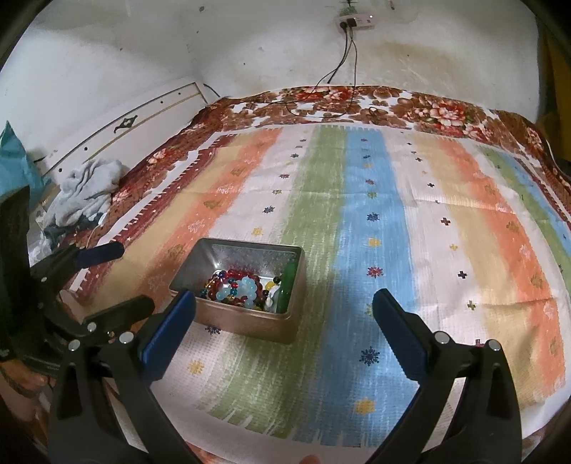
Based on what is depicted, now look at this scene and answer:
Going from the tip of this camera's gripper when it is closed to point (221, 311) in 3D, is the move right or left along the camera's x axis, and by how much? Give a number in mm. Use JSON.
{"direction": "left", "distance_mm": 67}

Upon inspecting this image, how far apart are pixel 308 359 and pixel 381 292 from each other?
153 mm

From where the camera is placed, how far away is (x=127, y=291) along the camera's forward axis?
0.984 ft

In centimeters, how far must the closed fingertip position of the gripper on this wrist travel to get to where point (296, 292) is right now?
9.5

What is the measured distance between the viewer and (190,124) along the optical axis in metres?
1.01

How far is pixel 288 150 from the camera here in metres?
0.60

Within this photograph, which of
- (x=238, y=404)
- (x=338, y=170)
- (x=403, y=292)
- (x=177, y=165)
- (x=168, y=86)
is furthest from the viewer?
(x=168, y=86)

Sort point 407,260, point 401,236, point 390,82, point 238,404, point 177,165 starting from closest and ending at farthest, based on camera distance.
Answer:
1. point 238,404
2. point 407,260
3. point 401,236
4. point 177,165
5. point 390,82

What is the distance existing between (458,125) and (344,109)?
0.52 meters

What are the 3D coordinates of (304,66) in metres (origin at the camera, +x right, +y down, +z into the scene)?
(0.101, -0.867, 0.912)

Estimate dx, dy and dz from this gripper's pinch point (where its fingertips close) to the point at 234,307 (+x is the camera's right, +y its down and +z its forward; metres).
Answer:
(-0.051, 0.037, 0.069)

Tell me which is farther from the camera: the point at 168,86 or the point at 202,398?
the point at 168,86

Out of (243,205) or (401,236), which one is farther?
(243,205)

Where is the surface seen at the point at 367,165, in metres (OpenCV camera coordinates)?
(0.196, -0.157, 0.484)

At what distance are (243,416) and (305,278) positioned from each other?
18.0cm

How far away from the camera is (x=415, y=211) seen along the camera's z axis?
35.1 centimetres

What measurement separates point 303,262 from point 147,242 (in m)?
0.34

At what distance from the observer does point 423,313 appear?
0.22 metres

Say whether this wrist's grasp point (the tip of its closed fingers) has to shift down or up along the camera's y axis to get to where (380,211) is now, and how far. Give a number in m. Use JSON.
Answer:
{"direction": "up", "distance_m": 0.072}

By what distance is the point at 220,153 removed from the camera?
655 mm

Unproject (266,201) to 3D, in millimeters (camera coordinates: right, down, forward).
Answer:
(-38, -59, 435)

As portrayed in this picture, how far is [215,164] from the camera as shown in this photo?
2.001 ft

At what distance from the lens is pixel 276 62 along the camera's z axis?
0.94m

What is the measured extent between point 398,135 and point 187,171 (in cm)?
68.9

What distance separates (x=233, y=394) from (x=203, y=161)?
25.14 inches

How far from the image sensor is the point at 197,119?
3.305 ft

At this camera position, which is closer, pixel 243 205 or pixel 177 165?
pixel 243 205
